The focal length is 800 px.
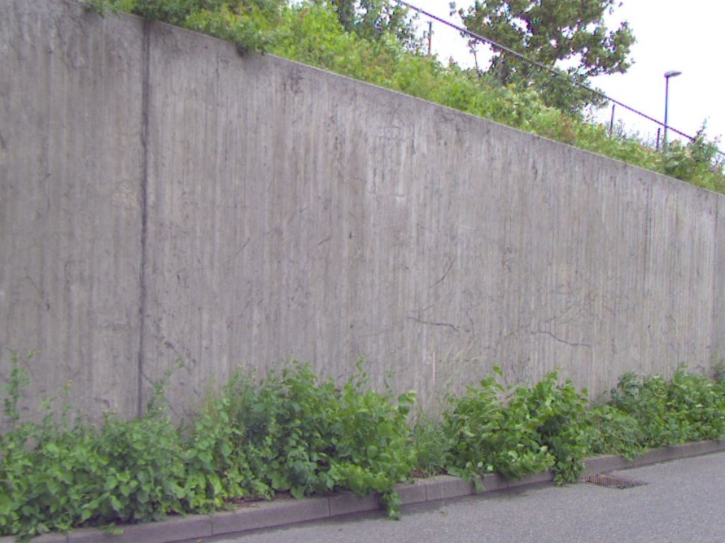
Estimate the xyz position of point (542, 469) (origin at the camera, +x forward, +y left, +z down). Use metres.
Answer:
(7.56, -1.61, 1.75)

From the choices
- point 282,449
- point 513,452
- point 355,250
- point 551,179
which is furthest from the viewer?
point 551,179

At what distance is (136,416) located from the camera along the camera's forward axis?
6194 mm

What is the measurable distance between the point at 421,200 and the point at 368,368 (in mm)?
1825

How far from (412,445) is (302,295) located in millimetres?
1815

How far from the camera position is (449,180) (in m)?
8.91

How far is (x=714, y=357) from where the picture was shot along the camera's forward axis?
43.9 feet

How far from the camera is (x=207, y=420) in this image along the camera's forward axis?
18.1 ft

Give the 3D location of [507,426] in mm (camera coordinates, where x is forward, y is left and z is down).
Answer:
(7173, -1237, 1302)

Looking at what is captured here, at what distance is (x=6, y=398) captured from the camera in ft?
16.8

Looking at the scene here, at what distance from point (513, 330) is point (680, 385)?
86.2 inches

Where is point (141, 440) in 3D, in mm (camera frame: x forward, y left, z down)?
(5041, 1442, 1063)

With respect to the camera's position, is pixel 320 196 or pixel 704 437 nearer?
pixel 320 196

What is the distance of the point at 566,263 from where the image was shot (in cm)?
1049

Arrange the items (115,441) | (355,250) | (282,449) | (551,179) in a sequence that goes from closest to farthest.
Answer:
(115,441), (282,449), (355,250), (551,179)

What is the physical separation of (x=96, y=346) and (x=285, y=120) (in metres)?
2.70

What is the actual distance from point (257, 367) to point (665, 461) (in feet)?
14.1

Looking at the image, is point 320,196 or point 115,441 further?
point 320,196

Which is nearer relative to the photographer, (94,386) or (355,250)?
(94,386)

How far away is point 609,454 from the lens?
8373mm

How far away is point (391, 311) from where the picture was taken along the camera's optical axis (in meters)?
8.37

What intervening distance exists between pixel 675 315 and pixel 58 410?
9.86 metres

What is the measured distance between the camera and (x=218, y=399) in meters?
5.45
